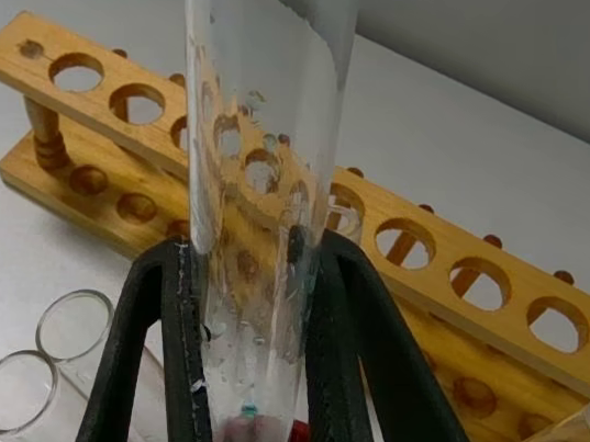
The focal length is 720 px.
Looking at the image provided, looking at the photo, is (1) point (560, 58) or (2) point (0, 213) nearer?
(2) point (0, 213)

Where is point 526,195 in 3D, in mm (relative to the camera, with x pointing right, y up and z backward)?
(124, 12, -418)

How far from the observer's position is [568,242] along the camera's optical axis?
0.404m

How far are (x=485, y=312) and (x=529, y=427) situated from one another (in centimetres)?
9.0

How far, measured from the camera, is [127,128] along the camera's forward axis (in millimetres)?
274

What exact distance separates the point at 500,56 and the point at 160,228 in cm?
23.2

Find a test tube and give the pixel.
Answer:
[263, 171]

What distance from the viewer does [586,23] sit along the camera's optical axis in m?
0.411

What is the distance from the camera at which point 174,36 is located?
44.2 centimetres

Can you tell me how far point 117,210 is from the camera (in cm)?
34.1

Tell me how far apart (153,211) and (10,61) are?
9.7 centimetres

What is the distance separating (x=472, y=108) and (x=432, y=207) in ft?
0.284

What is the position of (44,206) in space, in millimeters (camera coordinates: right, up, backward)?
(-125, 7, -346)

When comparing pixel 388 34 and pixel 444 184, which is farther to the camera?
pixel 388 34

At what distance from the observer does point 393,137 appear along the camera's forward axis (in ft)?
1.391

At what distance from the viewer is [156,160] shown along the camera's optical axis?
0.275 metres

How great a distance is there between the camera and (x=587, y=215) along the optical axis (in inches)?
16.46
